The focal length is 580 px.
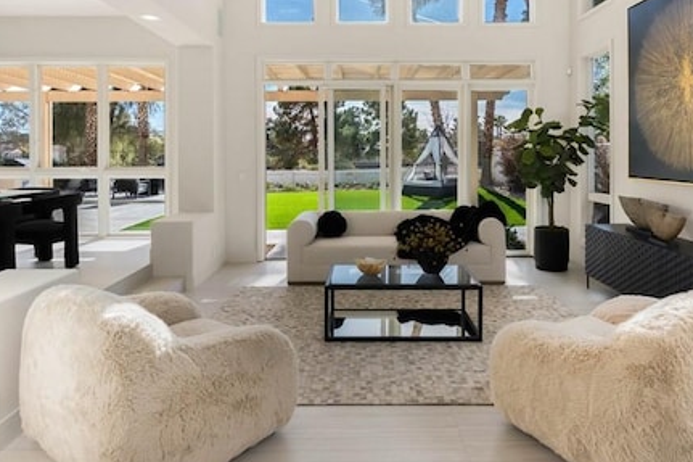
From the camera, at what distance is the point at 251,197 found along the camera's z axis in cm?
752

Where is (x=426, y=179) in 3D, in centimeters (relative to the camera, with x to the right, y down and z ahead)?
(108, -69, 761)

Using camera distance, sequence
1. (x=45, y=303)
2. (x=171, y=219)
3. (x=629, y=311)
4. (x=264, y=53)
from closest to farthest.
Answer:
(x=45, y=303) → (x=629, y=311) → (x=171, y=219) → (x=264, y=53)

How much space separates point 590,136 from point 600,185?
2.13 feet

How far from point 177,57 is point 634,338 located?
21.1ft

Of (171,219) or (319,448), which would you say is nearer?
(319,448)

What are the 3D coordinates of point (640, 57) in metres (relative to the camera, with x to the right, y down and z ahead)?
(2.77, -1.63, 5.21)

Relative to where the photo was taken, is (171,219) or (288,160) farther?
(288,160)

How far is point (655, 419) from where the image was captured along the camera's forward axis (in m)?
2.09

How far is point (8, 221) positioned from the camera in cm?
503

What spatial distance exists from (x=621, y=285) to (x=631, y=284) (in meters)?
0.17

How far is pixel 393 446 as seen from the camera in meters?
2.73

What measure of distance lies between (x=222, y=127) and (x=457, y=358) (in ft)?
15.4

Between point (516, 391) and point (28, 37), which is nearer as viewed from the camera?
point (516, 391)

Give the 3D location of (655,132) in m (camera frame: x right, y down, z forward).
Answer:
(2.80, -0.89, 5.04)

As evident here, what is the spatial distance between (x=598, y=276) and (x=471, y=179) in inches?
103

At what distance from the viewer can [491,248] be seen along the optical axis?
6030 millimetres

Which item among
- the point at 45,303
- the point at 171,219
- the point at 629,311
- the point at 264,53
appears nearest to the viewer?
the point at 45,303

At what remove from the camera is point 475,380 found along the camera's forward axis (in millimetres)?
3475

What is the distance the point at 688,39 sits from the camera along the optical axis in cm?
443

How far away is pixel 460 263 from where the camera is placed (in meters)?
6.00

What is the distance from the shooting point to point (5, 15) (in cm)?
783

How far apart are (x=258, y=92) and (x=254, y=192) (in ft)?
4.19
